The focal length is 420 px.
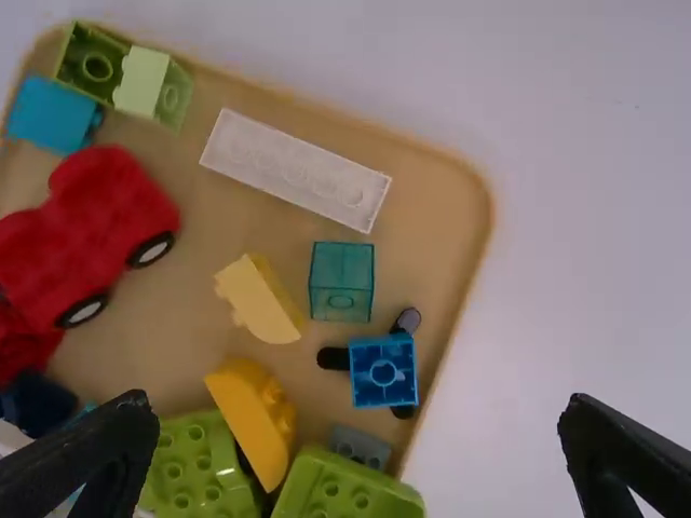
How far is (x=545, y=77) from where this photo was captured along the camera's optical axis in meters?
0.227

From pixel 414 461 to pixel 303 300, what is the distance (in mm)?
109

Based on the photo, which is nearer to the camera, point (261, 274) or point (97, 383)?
point (261, 274)

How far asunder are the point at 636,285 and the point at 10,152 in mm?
356

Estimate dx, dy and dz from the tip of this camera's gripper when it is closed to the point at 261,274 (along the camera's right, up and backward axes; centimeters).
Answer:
(-4.6, 2.9, -11.2)

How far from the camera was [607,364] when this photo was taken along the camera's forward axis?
0.230 m

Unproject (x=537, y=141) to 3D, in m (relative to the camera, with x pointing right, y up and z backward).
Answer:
(0.099, 0.066, -0.228)

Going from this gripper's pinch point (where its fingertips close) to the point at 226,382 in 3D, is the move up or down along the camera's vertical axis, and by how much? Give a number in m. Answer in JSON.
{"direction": "down", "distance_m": 0.024}

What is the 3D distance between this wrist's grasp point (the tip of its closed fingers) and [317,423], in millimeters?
152

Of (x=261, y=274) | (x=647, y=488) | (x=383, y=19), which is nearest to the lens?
(x=647, y=488)

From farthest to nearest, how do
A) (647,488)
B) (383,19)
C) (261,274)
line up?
1. (383,19)
2. (261,274)
3. (647,488)

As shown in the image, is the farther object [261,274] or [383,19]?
[383,19]

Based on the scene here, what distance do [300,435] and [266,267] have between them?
9.7cm

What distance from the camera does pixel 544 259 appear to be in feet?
0.751

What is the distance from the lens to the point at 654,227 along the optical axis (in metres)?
0.227

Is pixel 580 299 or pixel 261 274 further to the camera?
pixel 580 299

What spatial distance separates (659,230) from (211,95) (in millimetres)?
256

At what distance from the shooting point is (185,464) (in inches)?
8.44

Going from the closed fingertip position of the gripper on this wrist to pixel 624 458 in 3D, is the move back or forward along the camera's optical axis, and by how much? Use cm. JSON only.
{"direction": "back", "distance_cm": 2.2}

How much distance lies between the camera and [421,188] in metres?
0.230

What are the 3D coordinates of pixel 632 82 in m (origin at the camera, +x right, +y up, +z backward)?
(0.150, 0.098, -0.226)

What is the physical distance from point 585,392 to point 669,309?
6.4 cm

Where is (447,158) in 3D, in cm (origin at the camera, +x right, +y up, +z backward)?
(5.0, 5.7, -22.7)

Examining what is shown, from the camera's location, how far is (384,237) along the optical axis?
23.1 cm

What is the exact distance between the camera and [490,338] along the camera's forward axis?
0.231m

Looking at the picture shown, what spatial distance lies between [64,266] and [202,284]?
6.8cm

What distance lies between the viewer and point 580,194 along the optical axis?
228mm
